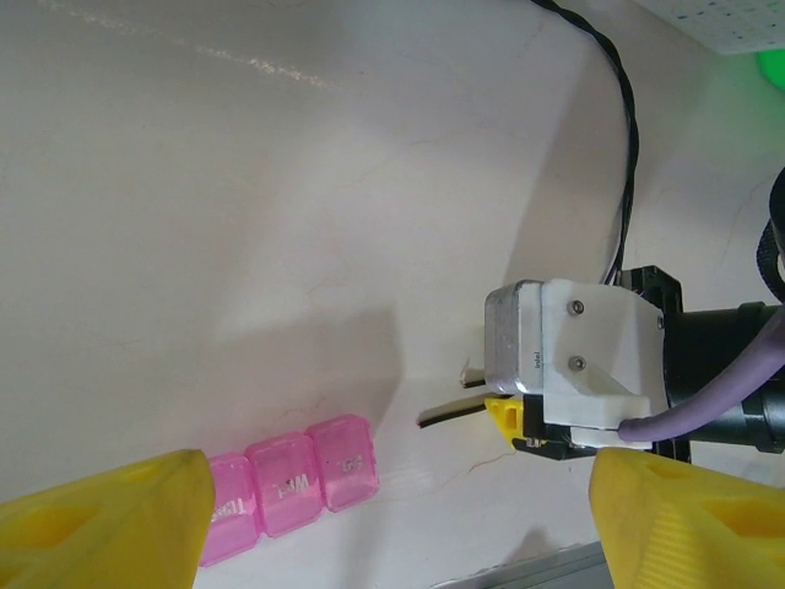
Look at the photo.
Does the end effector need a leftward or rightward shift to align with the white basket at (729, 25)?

right

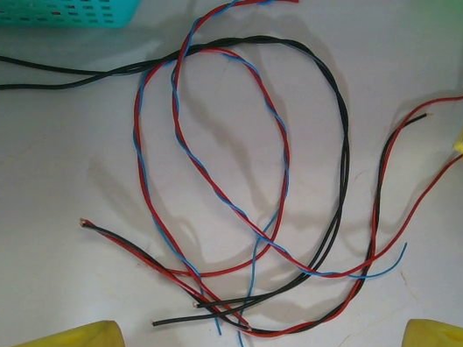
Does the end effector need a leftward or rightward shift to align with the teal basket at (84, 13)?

left

